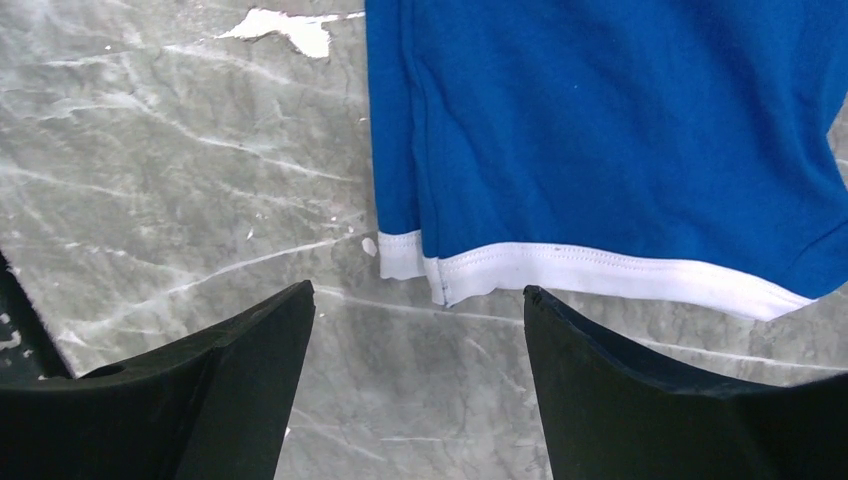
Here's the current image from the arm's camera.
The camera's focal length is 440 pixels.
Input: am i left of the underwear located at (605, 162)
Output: Yes.
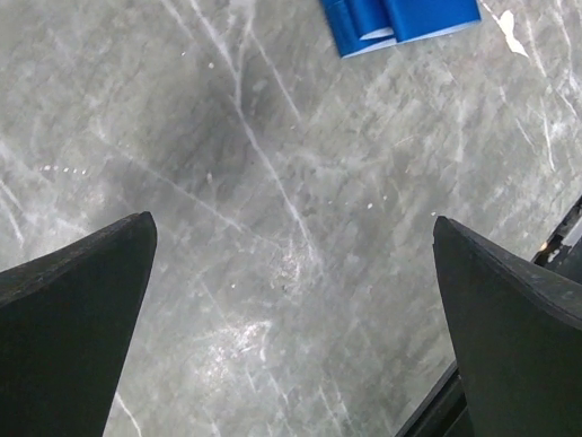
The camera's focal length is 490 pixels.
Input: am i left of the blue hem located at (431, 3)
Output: Yes.
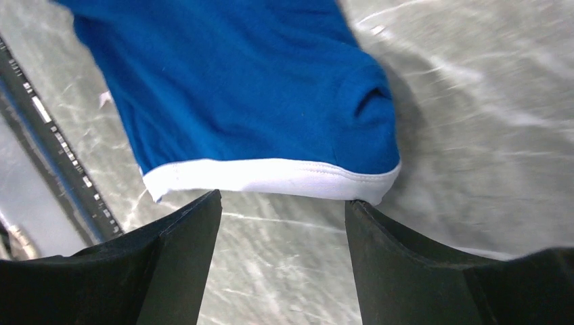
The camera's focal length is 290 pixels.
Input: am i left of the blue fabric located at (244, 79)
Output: No.
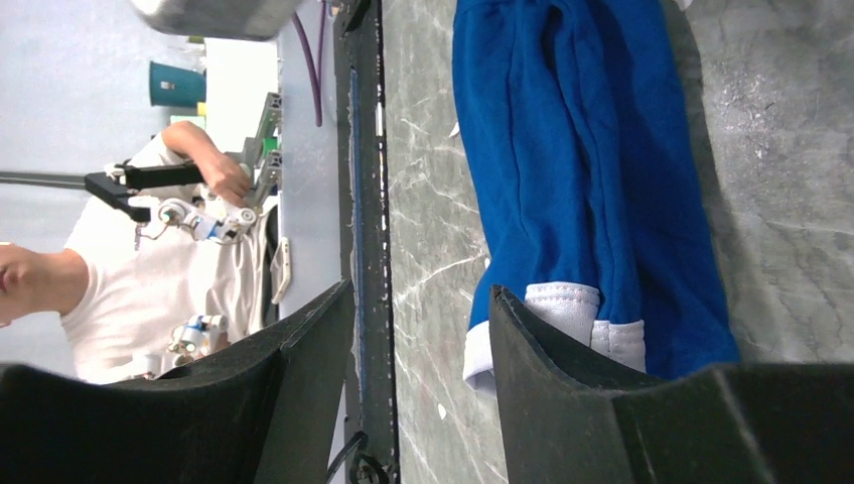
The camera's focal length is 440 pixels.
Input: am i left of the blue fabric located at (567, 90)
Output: Yes.
